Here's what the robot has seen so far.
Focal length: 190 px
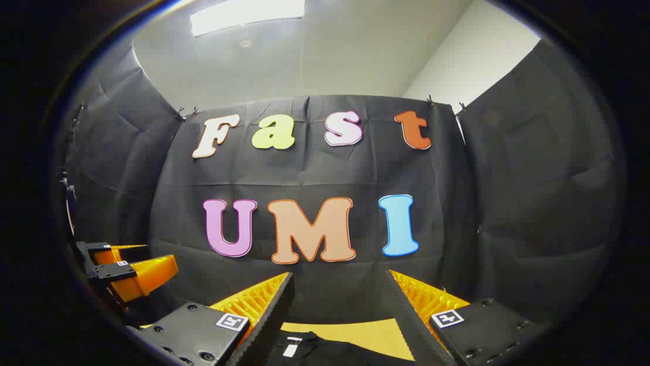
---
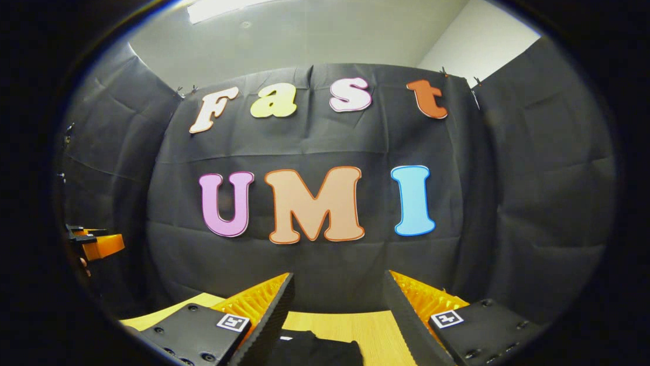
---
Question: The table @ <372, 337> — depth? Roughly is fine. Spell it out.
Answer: Thirty-eight centimetres

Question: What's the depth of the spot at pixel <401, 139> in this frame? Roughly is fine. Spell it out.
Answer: Sixty-nine centimetres

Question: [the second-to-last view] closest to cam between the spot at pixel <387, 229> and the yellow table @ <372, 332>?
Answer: The yellow table @ <372, 332>

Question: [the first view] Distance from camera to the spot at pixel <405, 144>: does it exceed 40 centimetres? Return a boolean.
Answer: True

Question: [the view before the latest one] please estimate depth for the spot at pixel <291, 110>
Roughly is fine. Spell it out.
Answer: One hundred centimetres

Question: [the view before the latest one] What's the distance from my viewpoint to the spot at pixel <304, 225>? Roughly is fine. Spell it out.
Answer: Seventy-four centimetres

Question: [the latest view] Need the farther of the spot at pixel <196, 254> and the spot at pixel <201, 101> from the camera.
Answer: The spot at pixel <201, 101>

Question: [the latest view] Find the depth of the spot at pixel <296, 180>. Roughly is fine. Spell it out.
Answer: Sixty-eight centimetres

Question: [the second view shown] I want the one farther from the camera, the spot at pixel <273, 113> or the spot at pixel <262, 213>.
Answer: The spot at pixel <273, 113>

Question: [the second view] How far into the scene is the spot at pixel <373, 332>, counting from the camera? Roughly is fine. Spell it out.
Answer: Forty-two centimetres

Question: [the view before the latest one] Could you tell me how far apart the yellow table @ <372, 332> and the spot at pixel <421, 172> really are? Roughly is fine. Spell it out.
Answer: Eighty-three centimetres

